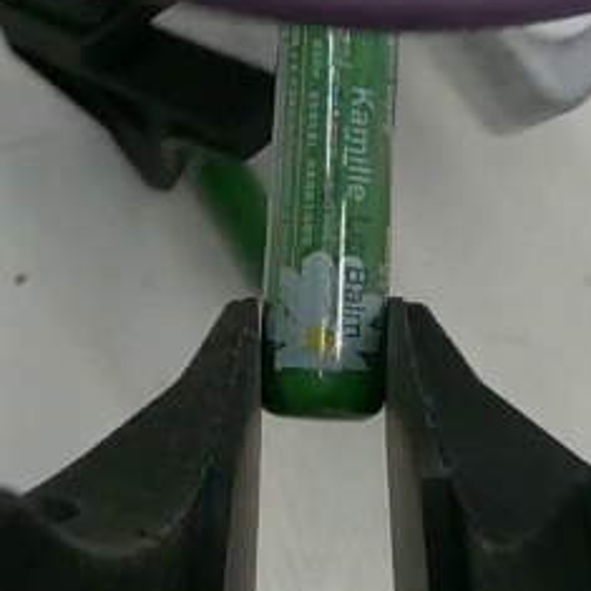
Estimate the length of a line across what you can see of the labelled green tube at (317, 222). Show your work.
Actual size ≈ 1.7 cm
Endpoints: (270, 221), (388, 225)
Size in the image = √((388 - 270)² + (225 - 221)²) = 118 px
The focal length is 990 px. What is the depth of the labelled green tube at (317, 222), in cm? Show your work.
Depth = focal length × actual size / size in the image = 990 × 1.7 / 118 = 14.3 cm
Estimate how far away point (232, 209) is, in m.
0.317
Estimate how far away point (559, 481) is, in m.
0.079
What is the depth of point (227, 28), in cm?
23.9
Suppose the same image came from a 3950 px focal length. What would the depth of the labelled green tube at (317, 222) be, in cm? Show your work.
Depth = focal length × actual size / size in the image = 3950 × 1.7 / 118 = 56.9 cm
